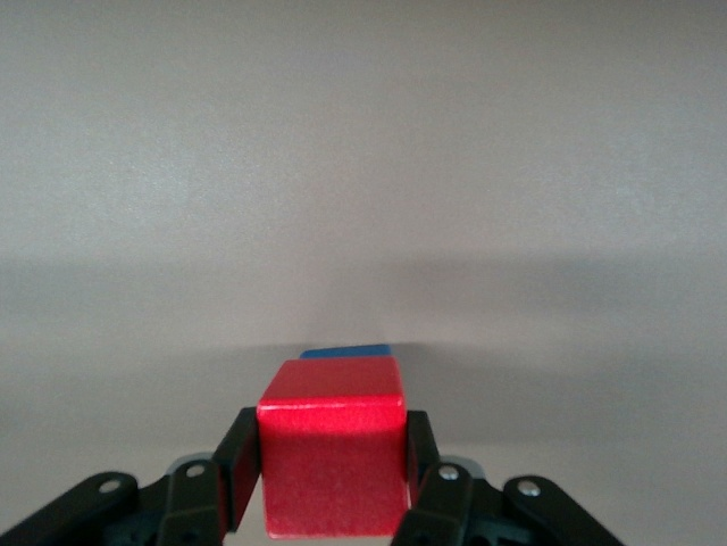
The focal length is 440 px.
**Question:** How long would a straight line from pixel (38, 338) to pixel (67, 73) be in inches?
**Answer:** 5.6 inches

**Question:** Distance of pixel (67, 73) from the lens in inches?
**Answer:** 8.9 inches

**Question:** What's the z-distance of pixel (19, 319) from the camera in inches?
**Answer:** 9.4 inches

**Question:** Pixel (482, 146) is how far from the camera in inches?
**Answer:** 8.9 inches

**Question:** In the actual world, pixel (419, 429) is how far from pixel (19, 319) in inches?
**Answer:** 9.1 inches

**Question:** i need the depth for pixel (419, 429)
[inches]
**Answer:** 5.5 inches

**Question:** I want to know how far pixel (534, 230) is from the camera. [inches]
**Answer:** 9.1 inches

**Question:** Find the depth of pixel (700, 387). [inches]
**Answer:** 9.3 inches

